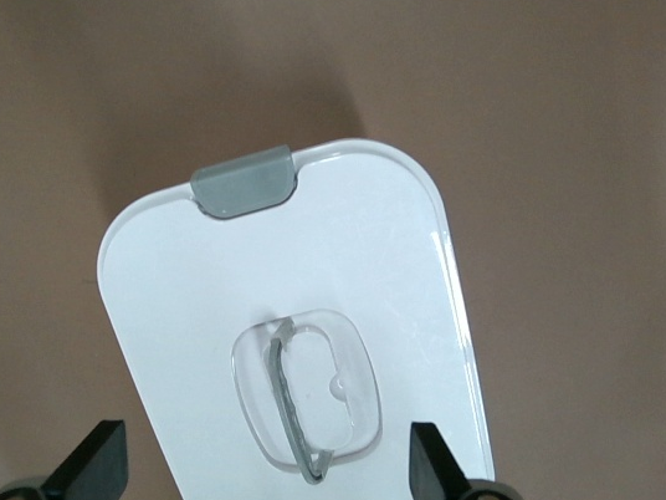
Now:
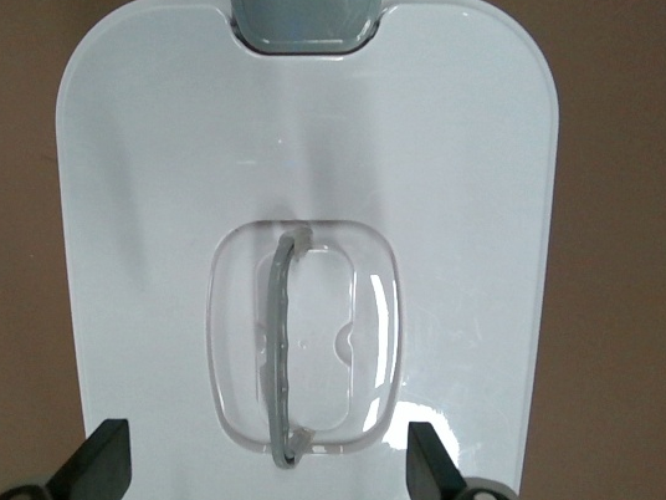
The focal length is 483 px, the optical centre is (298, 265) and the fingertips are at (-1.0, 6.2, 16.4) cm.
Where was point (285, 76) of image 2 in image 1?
[244, 229]
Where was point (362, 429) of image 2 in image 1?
[366, 440]
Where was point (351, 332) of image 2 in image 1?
[339, 379]
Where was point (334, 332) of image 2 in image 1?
[327, 382]
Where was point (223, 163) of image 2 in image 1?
[219, 295]
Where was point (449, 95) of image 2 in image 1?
[357, 211]
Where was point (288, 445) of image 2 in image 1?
[313, 466]
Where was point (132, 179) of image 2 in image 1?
[163, 319]
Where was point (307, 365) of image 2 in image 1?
[315, 408]
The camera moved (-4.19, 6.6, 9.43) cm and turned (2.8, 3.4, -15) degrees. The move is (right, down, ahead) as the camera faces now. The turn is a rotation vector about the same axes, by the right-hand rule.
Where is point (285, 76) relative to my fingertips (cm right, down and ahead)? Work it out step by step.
Same point in image 1: (244, 229)
Lens distortion: small
Corrected for the turn = (244, 229) rotated by (-2.8, -3.4, 15) degrees = (223, 236)
Disparity in y = 236 - 76 = 160 px
Pixels from centre = 236 - 265 = -29 px
Depth = (focal length * move down - pixels from centre * move ahead) / disparity = (483 * 6.6 - (-29) * 9.43) / 160 = (3187.8 - (-273.47)) / 160 = 3461.27 / 160 = 21.6 cm
Right of the camera = (x - centre x) * depth / focal length = (285 - 298) * 21.6 / 483 = -0.6 cm
Down from the camera = (y - centre y) * depth / focal length = (76 - 265) * 21.6 / 483 = -8.5 cm
Offset = (right, down, depth) - fingertips = (-0.6, -8.5, 21.6) - (-1.0, 6.2, 16.4) = (0.4, -14.7, 5.2) cm
Between the fingers? no
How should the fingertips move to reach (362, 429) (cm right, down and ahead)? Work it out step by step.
Same point in image 1: (366, 440)
Lens distortion: small
Corrected for the turn = (366, 440) rotated by (-2.8, -3.4, 15) degrees = (287, 474)
Disparity in x = 287 - 362 = -75 px
Pixels from centre = 287 - 298 = -11 px
Depth = (focal length * move right - pixels from centre * move ahead) / disparity = (483 * (-4.19) - (-11) * 9.43) / (-75) = (-2023.77 - (-103.73)) / (-75) = -1920.04 / (-75) = 25.6 cm
Right of the camera = (x - centre x) * depth / focal length = (362 - 298) * 25.6 / 483 = 3.4 cm
Down from the camera = (y - centre y) * depth / focal length = (429 - 265) * 25.6 / 483 = 8.7 cm
Offset = (right, down, depth) - fingertips = (3.4, 8.7, 25.6) - (-1.0, 6.2, 16.4) = (4.4, 2.5, 9.2) cm
Between the fingers? no
